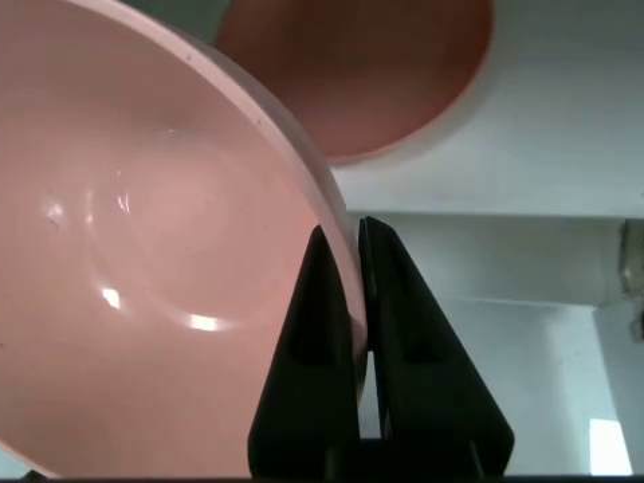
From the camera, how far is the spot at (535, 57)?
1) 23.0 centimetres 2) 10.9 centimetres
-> 1)
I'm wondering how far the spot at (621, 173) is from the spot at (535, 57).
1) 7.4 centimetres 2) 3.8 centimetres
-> 1)
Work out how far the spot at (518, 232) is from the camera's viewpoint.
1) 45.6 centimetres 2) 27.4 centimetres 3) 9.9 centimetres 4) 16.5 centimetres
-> 1)
